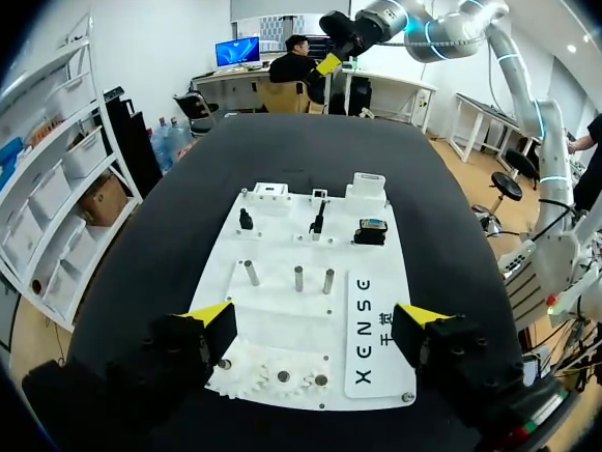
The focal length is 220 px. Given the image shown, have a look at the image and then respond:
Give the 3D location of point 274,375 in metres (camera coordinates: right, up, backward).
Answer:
(-0.027, -0.139, -0.168)

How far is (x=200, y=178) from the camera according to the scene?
16.33 inches

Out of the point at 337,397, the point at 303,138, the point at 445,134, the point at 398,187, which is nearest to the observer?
the point at 337,397

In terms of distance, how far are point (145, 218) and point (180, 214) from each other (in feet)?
0.274

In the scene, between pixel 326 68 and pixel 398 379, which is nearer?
pixel 398 379

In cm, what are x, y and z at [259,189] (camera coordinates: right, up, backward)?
(-6.6, 5.8, -33.8)

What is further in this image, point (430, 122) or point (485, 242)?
point (430, 122)

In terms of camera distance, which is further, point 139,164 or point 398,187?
point 139,164

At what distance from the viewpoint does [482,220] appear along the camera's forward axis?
4.016 feet

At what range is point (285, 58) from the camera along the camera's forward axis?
1450mm

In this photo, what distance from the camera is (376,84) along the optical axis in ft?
7.553

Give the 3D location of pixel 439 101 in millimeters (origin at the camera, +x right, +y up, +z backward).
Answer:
(1823, 1680, -2120)

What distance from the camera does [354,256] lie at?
0.273 m

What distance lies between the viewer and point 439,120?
2288 mm

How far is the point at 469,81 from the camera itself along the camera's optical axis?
1687 millimetres

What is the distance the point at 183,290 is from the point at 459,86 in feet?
10.799

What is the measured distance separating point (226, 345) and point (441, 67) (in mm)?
3293

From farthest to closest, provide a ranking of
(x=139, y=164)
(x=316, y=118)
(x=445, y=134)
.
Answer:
(x=445, y=134) > (x=139, y=164) > (x=316, y=118)

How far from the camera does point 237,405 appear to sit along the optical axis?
0.492 ft

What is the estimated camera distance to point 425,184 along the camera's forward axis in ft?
1.315

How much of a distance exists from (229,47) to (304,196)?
3.134 meters

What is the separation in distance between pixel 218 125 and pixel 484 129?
3292 mm

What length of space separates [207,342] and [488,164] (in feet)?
11.452
